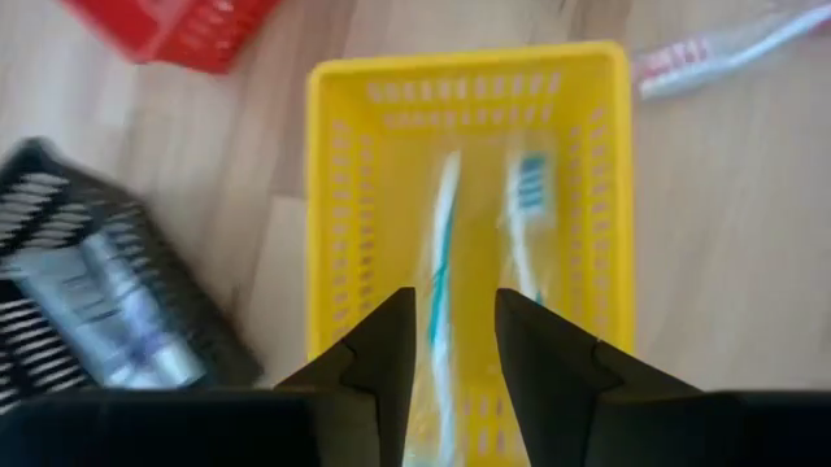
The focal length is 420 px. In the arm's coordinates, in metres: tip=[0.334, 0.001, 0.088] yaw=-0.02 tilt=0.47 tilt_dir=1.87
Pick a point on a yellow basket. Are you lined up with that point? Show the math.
Yellow basket: at (394, 105)
Where the gripper would land: (472, 296)
Gap right in the image: about -0.030 m
Gap up in the image: about 0.080 m
Image right, in the arm's axes = (cos(yaw), sin(yaw)) = (cos(-0.02), sin(-0.02)) = (1.000, -0.020)
Image up, in the arm's axes = (-sin(yaw), cos(yaw)) = (0.020, 1.000)
Move = gap right * image right + gap up * image up = -0.030 * (1.000, -0.020) + 0.080 * (0.020, 1.000) = (-0.028, 0.081) m
Goal = tip + move = (0.334, 0.001) + (-0.028, 0.081) = (0.306, 0.082) m
Distance to move = sqrt((-0.028)^2 + 0.081^2) = 0.086 m
Lined up (within 0.02 m)? 0.086 >= 0.02, so no
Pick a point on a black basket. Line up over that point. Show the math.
Black basket: at (61, 190)
Where the gripper would land: (472, 296)
Gap right in the image: about -0.190 m
Gap up in the image: about 0.051 m
Image right, in the arm's axes = (cos(yaw), sin(yaw)) = (cos(-0.02), sin(-0.02)) = (1.000, -0.020)
Image up, in the arm's axes = (-sin(yaw), cos(yaw)) = (0.020, 1.000)
Move = gap right * image right + gap up * image up = -0.190 * (1.000, -0.020) + 0.051 * (0.020, 1.000) = (-0.189, 0.055) m
Goal = tip + move = (0.334, 0.001) + (-0.189, 0.055) = (0.145, 0.056) m
Distance to move = sqrt((-0.189)^2 + 0.055^2) = 0.197 m
Lined up before moving (within 0.02 m)? 0.197 >= 0.02, so no
